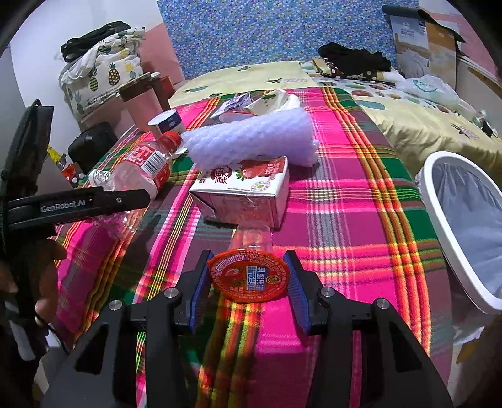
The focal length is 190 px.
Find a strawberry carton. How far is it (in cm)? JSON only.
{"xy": [248, 190], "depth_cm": 13.6}
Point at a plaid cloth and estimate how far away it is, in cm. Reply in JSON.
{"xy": [356, 224], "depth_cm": 13.8}
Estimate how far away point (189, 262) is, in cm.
14.7
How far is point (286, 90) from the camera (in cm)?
36.8
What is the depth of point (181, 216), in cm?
18.4
